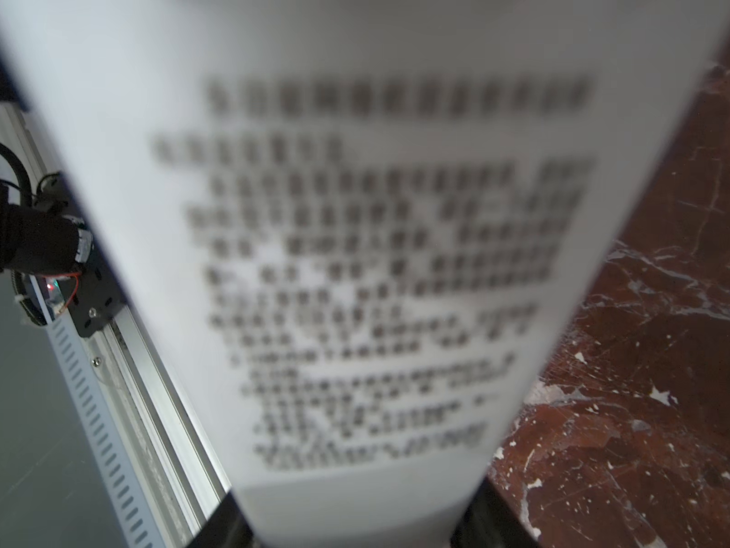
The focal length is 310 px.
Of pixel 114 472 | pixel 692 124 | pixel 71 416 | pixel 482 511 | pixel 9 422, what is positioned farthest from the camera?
pixel 9 422

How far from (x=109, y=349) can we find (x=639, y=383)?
0.482 meters

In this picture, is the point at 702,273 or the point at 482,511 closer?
the point at 482,511

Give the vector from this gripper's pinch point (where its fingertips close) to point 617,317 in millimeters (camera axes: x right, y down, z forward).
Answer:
(181, -23, 128)

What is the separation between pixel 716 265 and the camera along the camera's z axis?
21.2cm

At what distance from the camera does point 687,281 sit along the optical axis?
21.5 cm

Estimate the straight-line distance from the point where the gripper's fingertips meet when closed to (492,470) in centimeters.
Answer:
18.5

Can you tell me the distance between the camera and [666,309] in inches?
8.48

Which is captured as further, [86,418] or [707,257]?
[86,418]

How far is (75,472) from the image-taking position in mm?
318

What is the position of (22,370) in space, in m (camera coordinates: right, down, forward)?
(-0.411, 0.108, 0.358)

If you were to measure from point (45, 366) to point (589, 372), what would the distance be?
547mm

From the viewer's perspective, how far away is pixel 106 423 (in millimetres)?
316

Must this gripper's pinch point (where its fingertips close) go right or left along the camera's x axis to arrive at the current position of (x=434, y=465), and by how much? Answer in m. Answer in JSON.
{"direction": "right", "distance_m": 0.016}

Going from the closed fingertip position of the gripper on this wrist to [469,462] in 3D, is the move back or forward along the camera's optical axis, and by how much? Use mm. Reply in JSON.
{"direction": "back", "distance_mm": 34}

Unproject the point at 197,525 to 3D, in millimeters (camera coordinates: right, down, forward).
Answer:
(-154, 217, 278)

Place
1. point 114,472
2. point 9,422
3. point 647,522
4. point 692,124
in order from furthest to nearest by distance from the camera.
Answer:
point 9,422, point 114,472, point 692,124, point 647,522

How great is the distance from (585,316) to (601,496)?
112 millimetres

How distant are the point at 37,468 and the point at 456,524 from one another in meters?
0.489

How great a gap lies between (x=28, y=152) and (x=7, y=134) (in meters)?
0.062

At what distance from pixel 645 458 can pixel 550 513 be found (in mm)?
71

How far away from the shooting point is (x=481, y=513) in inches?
2.57

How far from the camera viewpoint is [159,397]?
0.308m

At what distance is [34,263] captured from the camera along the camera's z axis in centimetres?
30.1

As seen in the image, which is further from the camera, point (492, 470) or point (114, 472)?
point (114, 472)

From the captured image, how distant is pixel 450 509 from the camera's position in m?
0.066

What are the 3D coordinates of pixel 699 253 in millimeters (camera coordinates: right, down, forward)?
(227, -13, 216)
